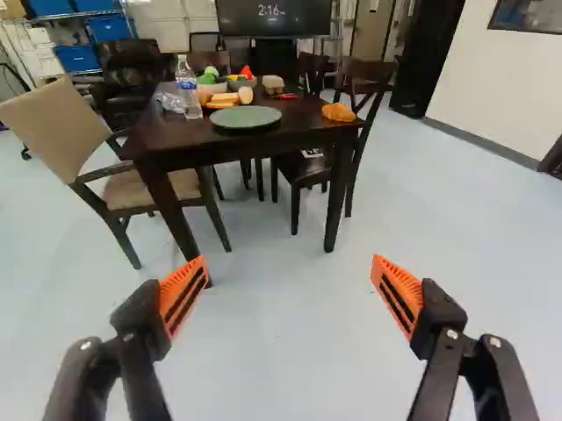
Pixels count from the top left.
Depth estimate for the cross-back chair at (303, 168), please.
1091 mm

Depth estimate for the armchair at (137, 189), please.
936 mm

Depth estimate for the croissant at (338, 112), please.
730 mm

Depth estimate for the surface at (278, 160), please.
1248 mm

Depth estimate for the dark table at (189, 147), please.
581 mm

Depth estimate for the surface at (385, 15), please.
4221 mm

